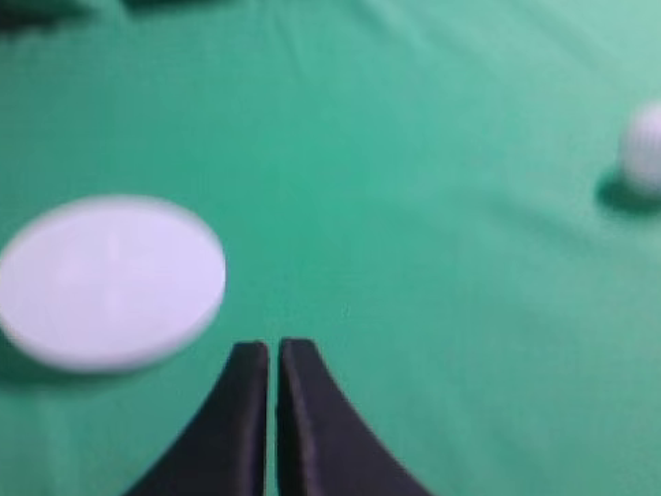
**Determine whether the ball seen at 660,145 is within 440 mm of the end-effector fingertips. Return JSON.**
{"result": true}

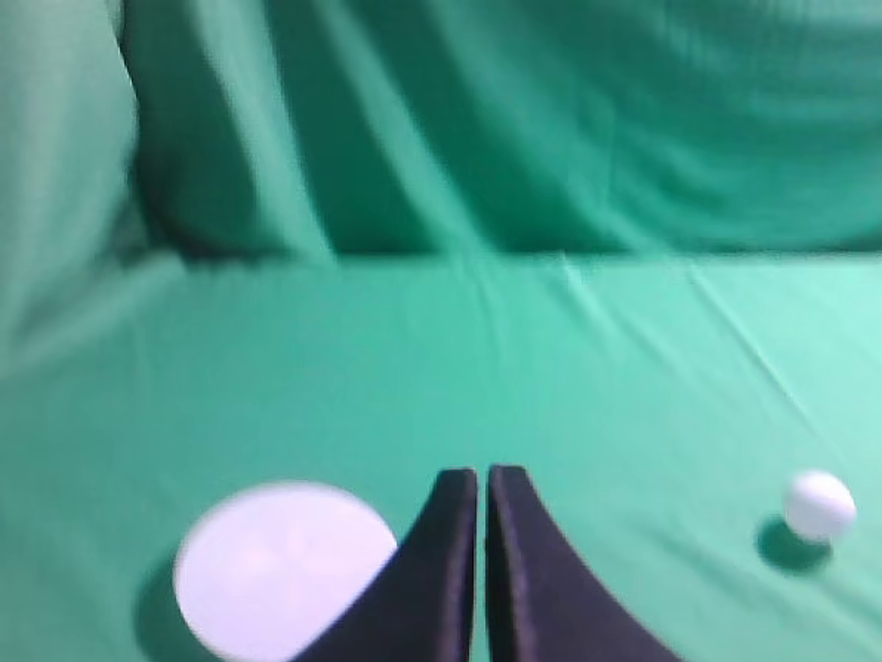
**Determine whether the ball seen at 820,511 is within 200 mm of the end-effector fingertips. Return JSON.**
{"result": false}

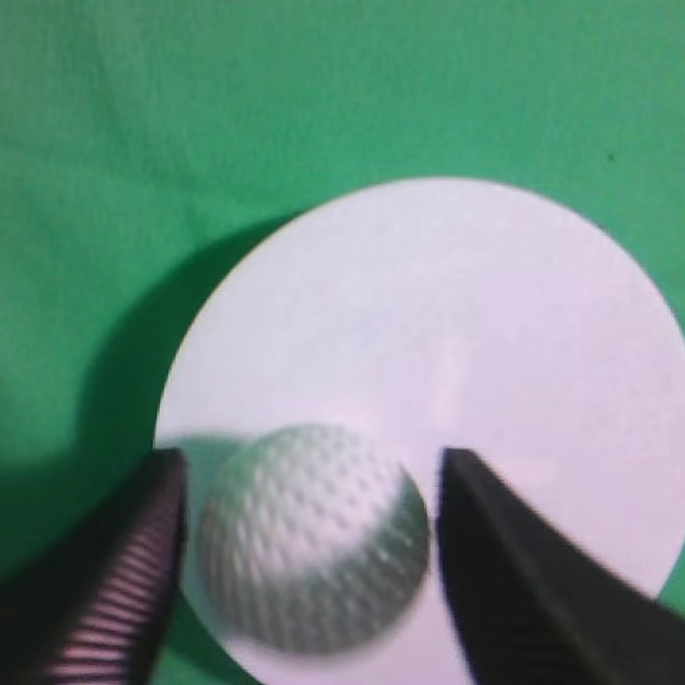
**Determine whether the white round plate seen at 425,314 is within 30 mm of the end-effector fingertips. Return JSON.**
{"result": false}

